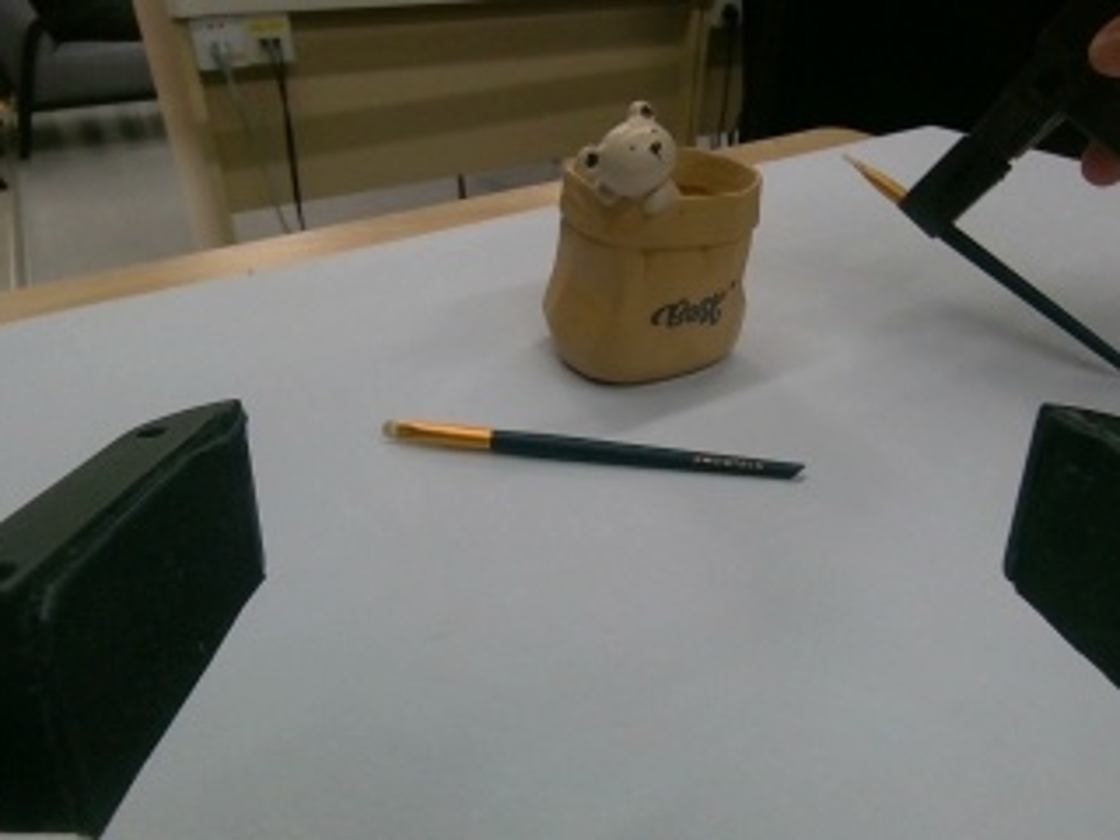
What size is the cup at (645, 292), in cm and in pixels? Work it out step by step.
Physical size ≈ 9.6 cm
Edges: (632, 384), (669, 135)
Apparent size = sqrt((669 - 632)^2 + (384 - 135)^2) = 252 px
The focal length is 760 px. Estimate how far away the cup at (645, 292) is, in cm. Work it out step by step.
Depth = focal length * physical size / apparent size = 760 * 9.6 / 252 = 29.0 cm
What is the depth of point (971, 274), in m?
0.409
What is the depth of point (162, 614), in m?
0.073
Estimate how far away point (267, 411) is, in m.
0.298
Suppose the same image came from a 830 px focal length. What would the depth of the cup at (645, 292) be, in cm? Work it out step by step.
Depth = focal length * physical size / apparent size = 830 * 9.6 / 252 = 31.6 cm
